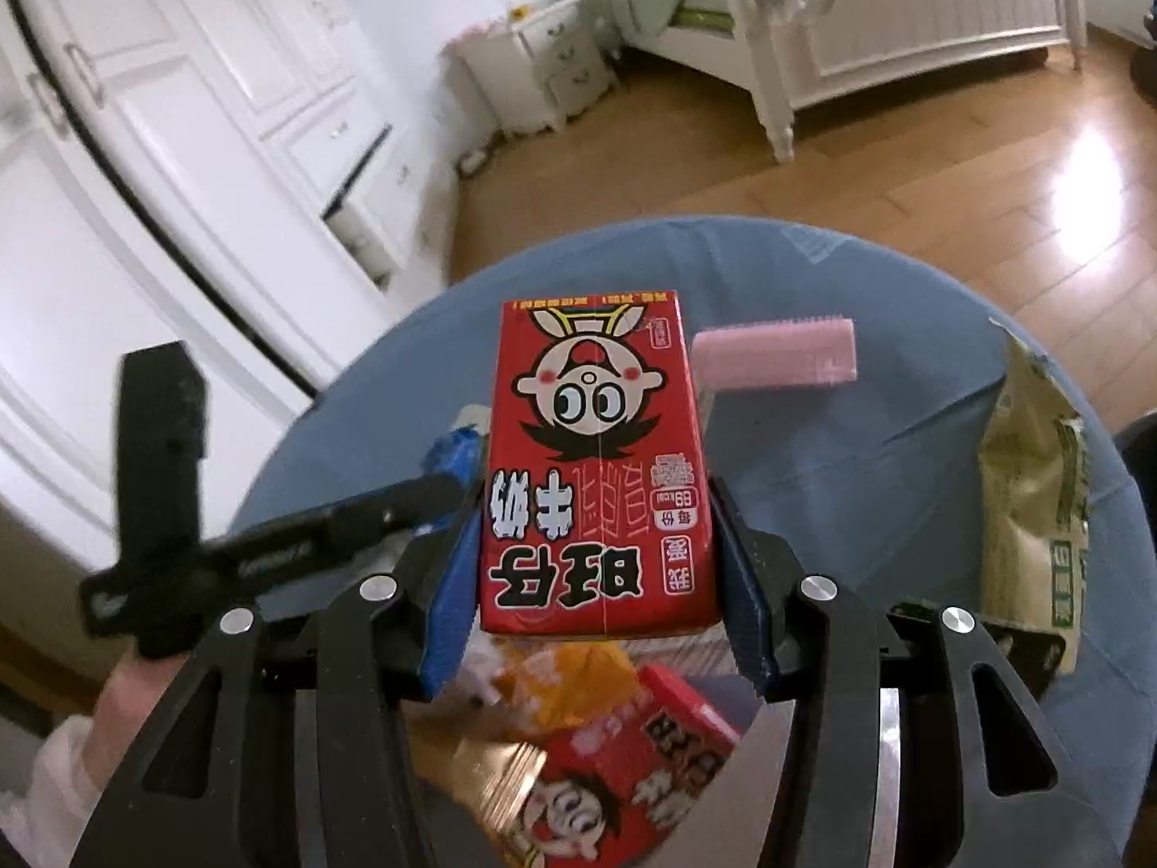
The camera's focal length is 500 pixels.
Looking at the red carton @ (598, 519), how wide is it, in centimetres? The red carton @ (598, 519): about 4.8 cm.
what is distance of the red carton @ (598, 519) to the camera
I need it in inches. It's about 4.1 in away.
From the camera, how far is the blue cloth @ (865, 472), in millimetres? I'd say 172 mm.
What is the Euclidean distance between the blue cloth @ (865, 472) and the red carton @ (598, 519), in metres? That's roughly 0.127 m.
